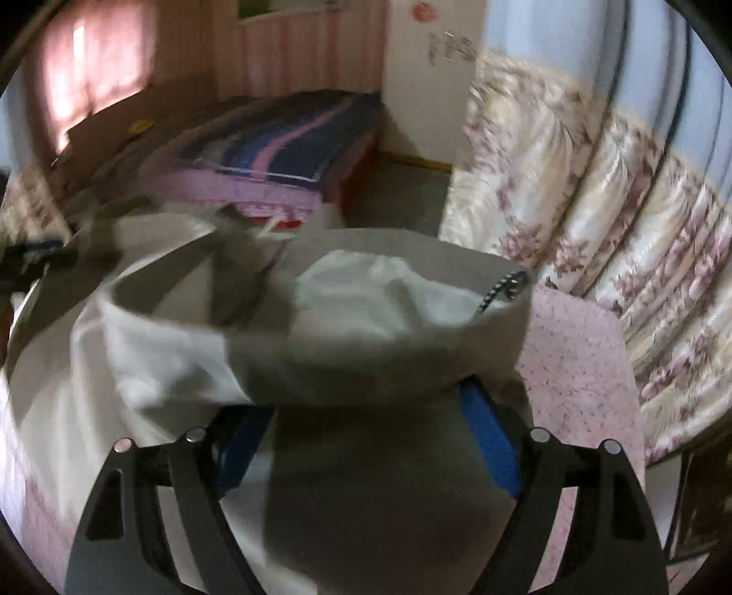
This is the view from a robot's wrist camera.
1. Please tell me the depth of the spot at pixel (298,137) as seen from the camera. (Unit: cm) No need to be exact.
Depth: 117 centimetres.
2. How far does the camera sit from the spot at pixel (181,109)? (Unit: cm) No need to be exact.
I'd say 199 centimetres.
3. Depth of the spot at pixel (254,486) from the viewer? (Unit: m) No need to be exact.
It's roughly 0.10 metres from the lens.
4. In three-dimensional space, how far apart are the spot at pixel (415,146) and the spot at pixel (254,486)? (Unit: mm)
They're about 2483 millimetres apart.
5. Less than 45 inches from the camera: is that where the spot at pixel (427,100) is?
No
